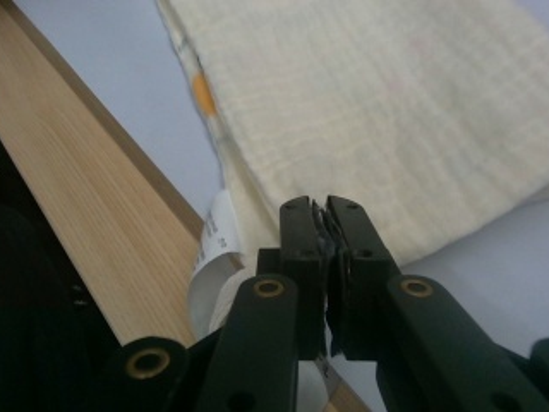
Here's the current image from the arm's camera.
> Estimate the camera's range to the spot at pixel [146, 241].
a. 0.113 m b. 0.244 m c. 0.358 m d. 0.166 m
d.
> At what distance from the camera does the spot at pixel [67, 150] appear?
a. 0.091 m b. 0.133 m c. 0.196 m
c.
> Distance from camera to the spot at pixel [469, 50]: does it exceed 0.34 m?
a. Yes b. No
b.
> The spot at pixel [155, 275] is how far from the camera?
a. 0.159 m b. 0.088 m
a.
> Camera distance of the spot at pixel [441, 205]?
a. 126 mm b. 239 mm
a.
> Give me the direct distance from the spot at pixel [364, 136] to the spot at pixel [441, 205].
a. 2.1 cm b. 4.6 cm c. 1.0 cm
b.
